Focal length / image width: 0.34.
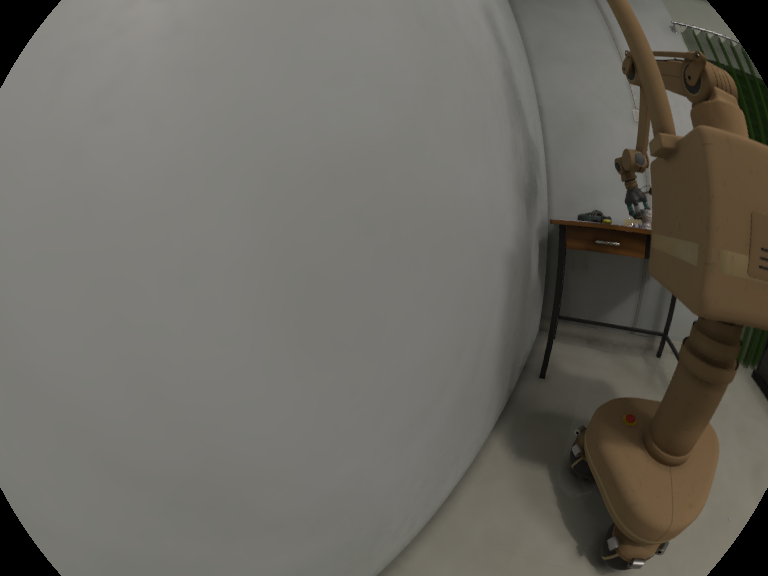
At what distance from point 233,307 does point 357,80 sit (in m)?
0.199

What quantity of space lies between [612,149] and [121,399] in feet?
6.335

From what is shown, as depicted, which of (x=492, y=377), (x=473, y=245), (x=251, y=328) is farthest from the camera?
(x=492, y=377)

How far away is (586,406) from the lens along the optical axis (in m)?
0.802

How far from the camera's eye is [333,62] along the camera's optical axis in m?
0.148

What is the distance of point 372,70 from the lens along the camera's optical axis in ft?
0.586

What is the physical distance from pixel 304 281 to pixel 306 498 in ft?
0.674

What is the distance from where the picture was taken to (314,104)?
147 mm

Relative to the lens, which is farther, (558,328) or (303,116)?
(558,328)

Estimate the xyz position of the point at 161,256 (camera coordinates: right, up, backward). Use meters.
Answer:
(-0.110, 0.016, -0.096)

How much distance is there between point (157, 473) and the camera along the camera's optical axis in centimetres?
8.7

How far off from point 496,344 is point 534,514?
0.537 metres

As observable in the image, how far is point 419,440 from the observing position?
339mm

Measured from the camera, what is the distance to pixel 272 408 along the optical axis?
15.5cm

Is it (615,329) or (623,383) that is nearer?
(623,383)

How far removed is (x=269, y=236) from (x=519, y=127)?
0.861 m

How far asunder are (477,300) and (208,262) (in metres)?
0.402

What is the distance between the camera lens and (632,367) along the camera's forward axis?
0.934 metres

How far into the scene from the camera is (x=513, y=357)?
844mm

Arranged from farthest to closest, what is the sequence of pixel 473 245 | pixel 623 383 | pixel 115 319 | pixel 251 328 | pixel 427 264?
pixel 623 383 > pixel 473 245 > pixel 427 264 > pixel 251 328 > pixel 115 319

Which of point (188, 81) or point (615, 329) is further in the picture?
point (615, 329)

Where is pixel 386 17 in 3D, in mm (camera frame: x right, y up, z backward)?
(3, 296, -175)

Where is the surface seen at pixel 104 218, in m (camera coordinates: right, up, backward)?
(-0.131, 0.032, -0.068)
